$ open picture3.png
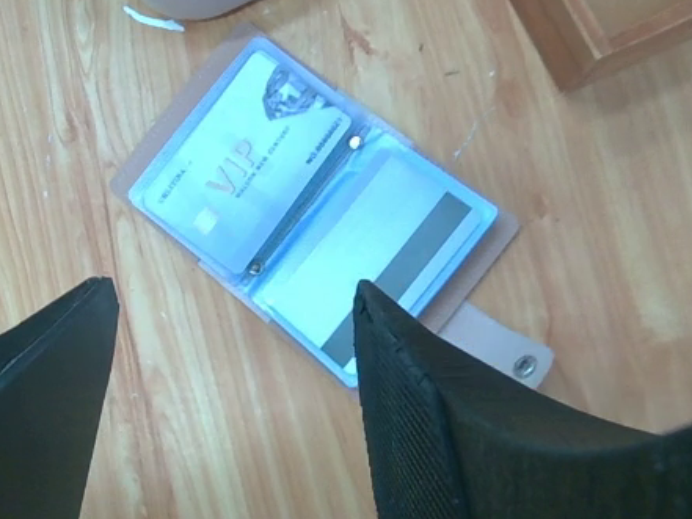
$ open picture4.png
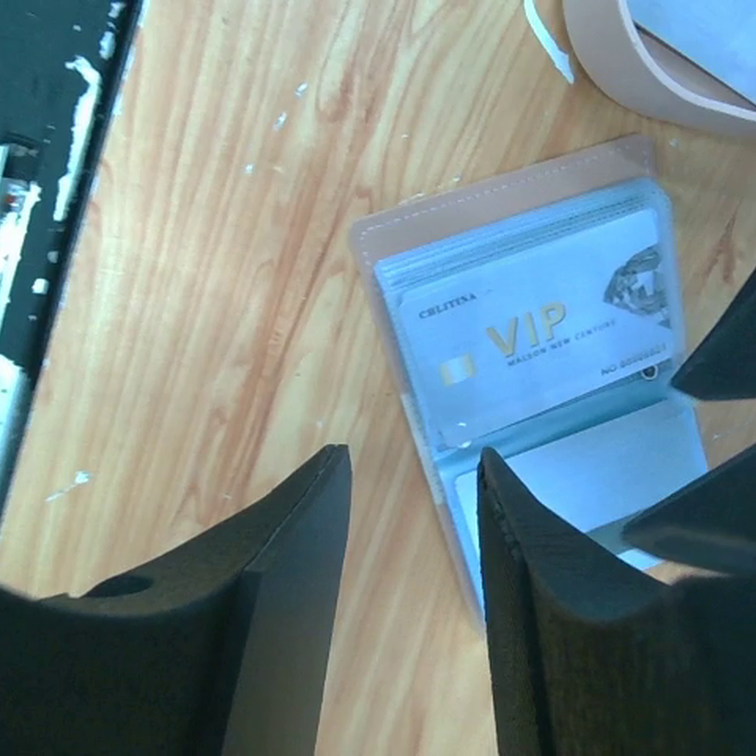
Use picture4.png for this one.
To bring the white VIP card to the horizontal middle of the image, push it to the left.
